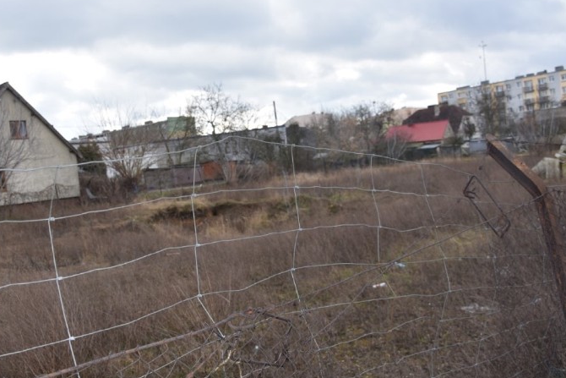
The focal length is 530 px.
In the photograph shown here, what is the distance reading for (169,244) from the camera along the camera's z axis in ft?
31.7

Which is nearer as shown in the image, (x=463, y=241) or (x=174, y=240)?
(x=463, y=241)

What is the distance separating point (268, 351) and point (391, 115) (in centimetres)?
4594

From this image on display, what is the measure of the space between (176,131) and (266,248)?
84.5 feet

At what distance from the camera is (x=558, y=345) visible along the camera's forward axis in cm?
288

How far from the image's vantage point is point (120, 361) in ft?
12.5

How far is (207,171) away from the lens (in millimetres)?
21424

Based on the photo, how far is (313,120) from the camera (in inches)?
1753

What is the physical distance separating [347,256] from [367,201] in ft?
25.9

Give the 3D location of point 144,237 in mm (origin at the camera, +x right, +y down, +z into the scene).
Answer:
(-2773, 961, 10471)

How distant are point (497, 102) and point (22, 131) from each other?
39.3 m

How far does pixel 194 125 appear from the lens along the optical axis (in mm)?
31455

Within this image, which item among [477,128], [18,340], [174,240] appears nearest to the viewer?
[18,340]

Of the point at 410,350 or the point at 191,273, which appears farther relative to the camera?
the point at 191,273

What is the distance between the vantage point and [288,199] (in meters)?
15.3

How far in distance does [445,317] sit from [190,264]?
3.51 m

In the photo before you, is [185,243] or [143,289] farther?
[185,243]

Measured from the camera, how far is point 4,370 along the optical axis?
3.53 m

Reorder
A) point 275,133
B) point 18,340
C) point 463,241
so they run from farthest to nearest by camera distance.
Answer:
point 275,133 > point 463,241 > point 18,340

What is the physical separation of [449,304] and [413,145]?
45785 mm

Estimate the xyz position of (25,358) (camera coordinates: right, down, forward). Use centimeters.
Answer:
(-172, 113, 346)

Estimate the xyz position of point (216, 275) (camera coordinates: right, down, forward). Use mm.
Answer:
(-720, 935, 5735)

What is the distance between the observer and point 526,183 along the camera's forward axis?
264 centimetres
